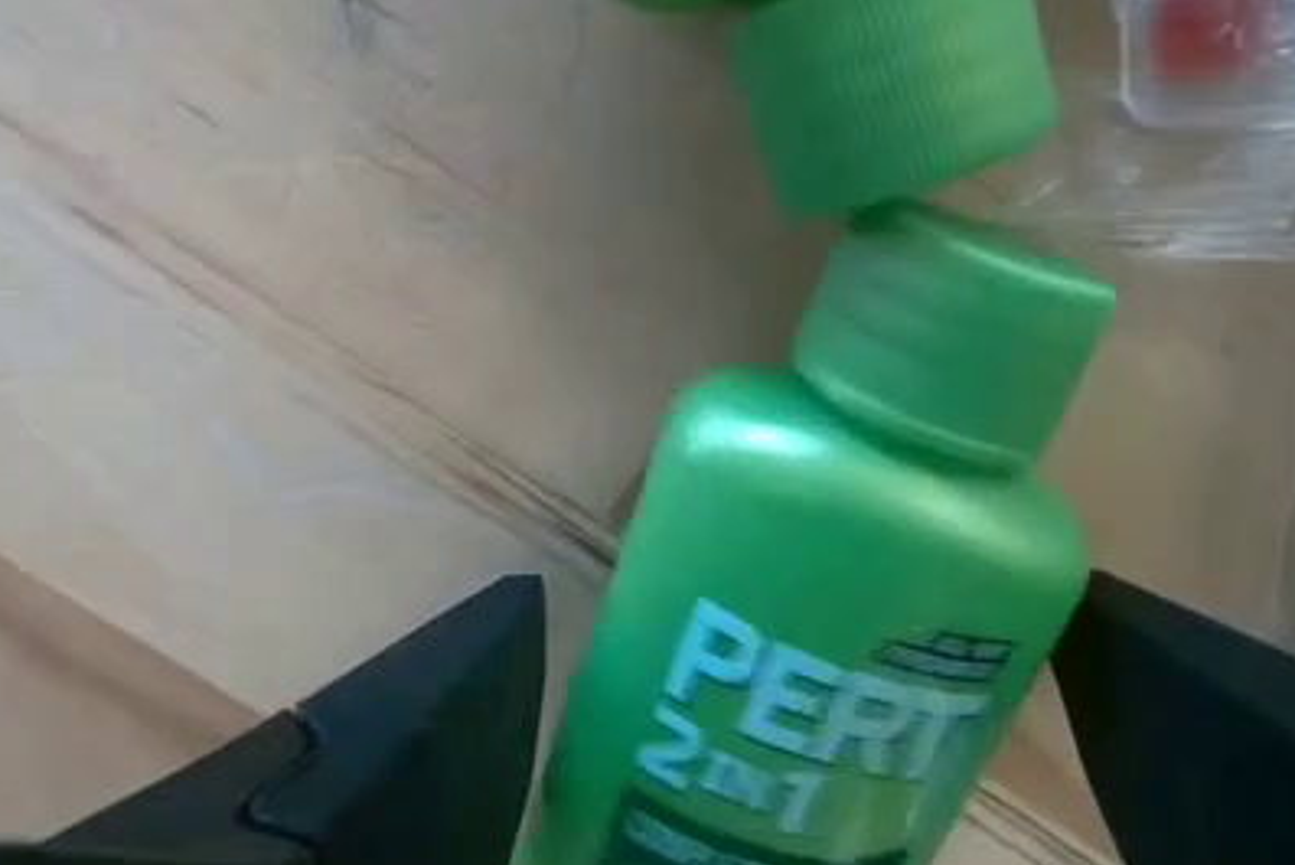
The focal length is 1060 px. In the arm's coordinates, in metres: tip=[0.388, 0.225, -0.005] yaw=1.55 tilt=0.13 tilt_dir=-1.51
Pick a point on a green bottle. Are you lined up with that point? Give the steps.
Green bottle: at (853, 569)
Going straight down, the gripper lands at: (822, 609)
Gap right in the image ≈ 0.003 m
Gap up in the image ≈ 0.018 m
Image right, in the arm's axes = (cos(yaw), sin(yaw)) = (cos(1.55), sin(1.55)) = (0.021, 1.000)
Image up, in the arm's axes = (-sin(yaw), cos(yaw)) = (-1.000, 0.021)
Move = gap right · image right + gap up · image up = 0.003 · (0.021, 1.000) + 0.018 · (-1.000, 0.021) = (-0.018, 0.003) m
Target = tip + move = (0.388, 0.225) + (-0.018, 0.003) = (0.370, 0.228) m
Distance to move = √((-0.018)² + 0.003²) = 0.018 m
Lined up (within 0.02 m)? 0.018 < 0.02, so yes
